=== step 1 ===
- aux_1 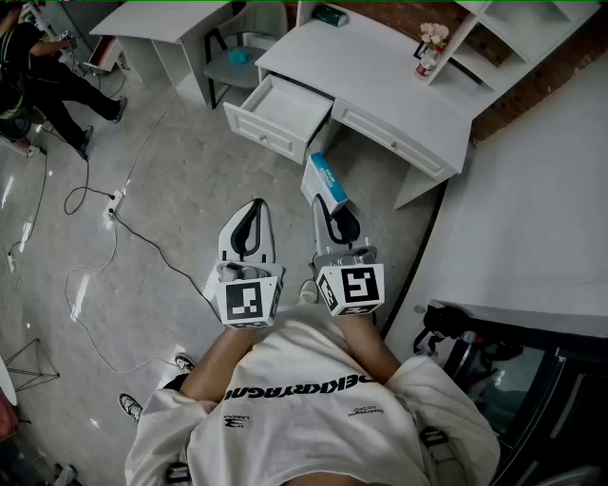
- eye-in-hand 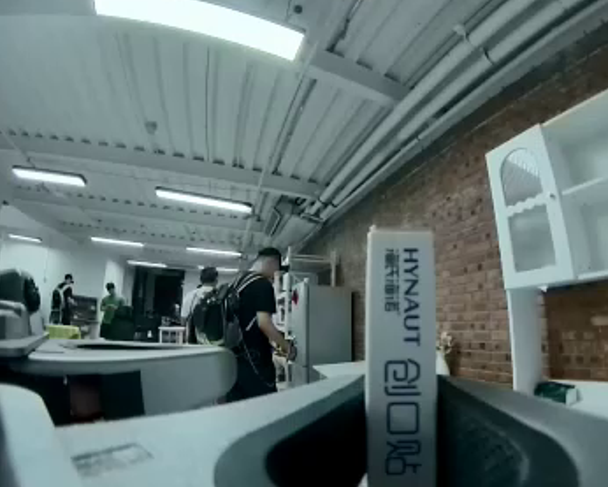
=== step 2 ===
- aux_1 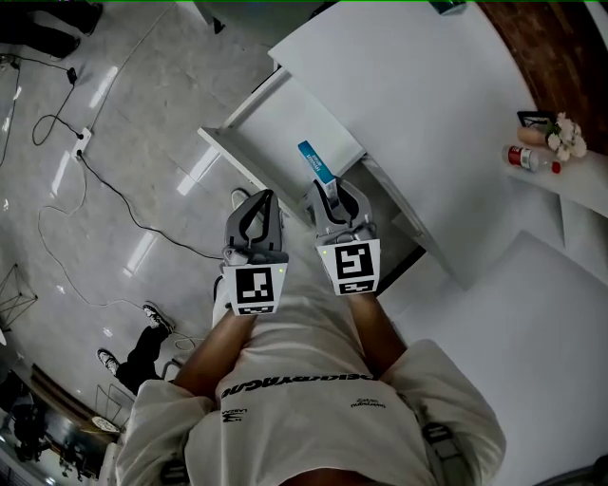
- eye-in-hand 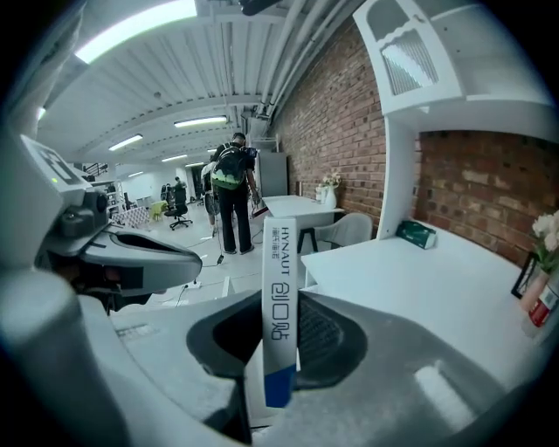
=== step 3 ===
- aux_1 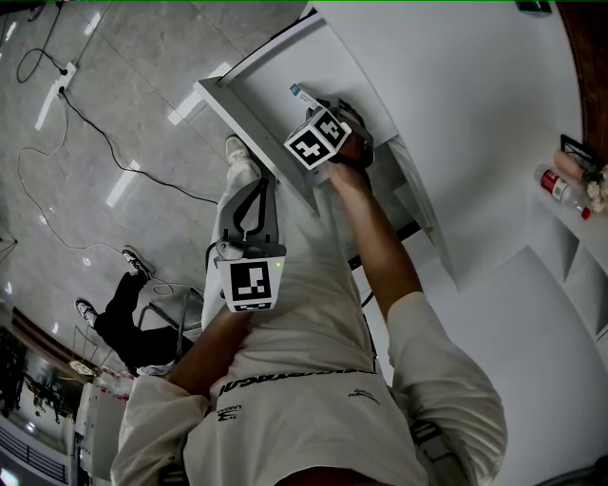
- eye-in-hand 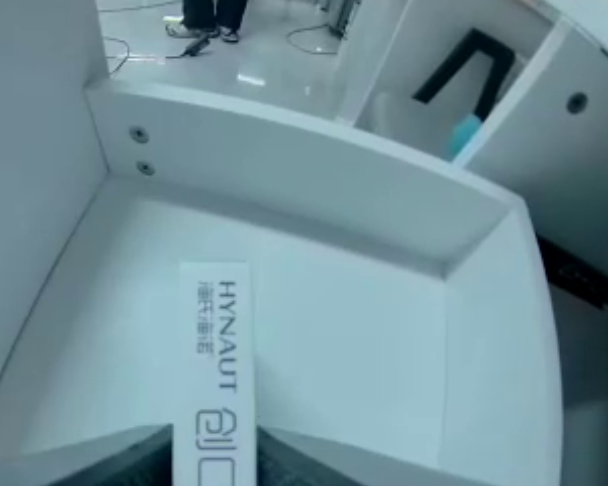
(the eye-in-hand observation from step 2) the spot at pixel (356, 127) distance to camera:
77.8 cm
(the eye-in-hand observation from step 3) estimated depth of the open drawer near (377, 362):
20.4 cm
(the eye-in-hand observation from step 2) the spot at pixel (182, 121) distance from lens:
209.5 cm
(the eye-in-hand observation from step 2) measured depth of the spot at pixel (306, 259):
41.6 cm
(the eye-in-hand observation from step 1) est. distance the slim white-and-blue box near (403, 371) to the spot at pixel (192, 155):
356.0 cm
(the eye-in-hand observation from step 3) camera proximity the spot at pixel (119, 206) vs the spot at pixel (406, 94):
the spot at pixel (119, 206)
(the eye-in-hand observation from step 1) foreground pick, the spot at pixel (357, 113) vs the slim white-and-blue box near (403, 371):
the slim white-and-blue box near (403, 371)
